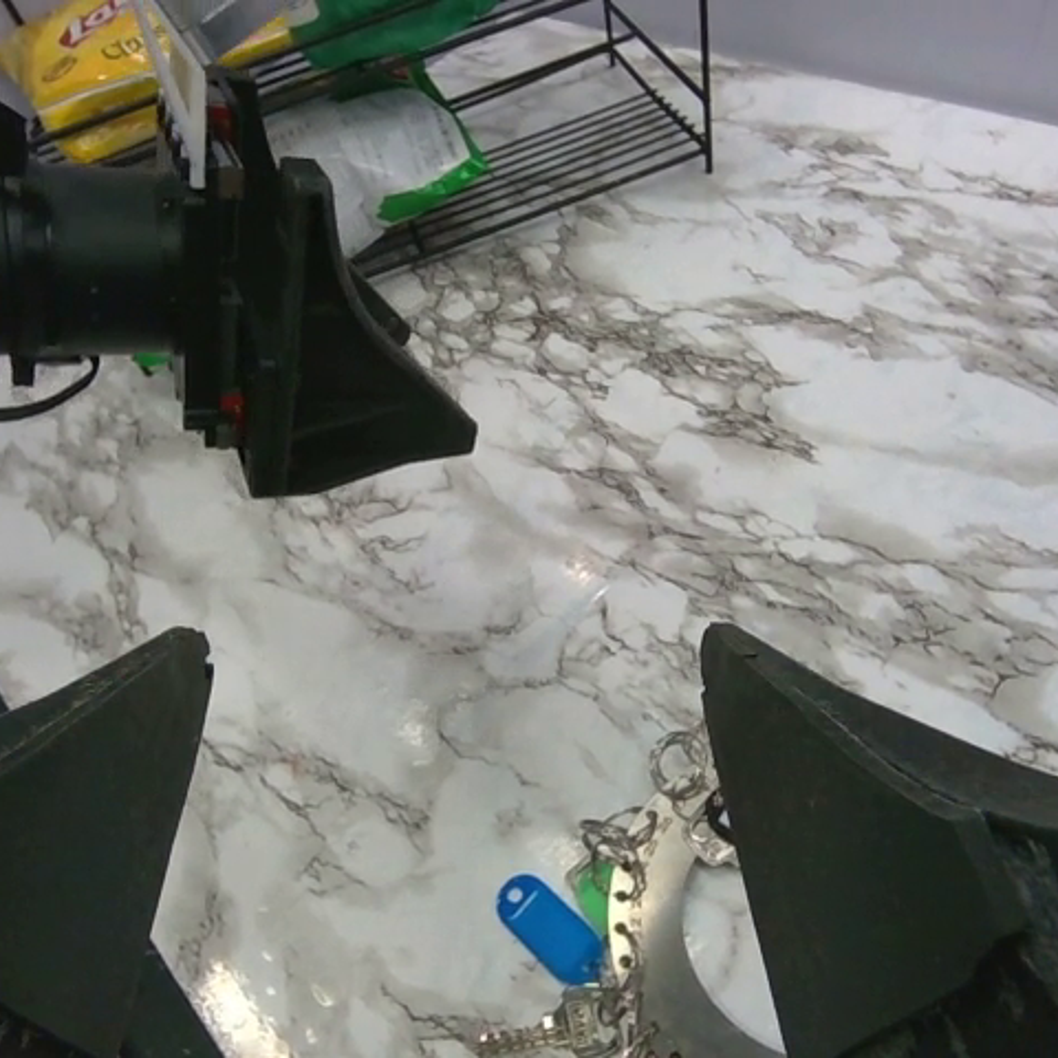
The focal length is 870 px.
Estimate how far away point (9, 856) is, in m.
0.087
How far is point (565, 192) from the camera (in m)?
0.633
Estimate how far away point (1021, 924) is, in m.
0.061
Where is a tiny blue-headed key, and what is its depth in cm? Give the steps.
Pixel: (534, 913)
Edge pixels: (506, 884), (598, 976)
Apparent size = sqrt((598 - 506)^2 + (976 - 884)^2) = 130 px
Actual size ≈ 4.8 cm
Depth = focal length * actual size / apparent size = 870 * 4.8 / 130 = 32.1 cm
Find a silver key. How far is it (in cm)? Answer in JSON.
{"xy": [574, 1019], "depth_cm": 31.3}
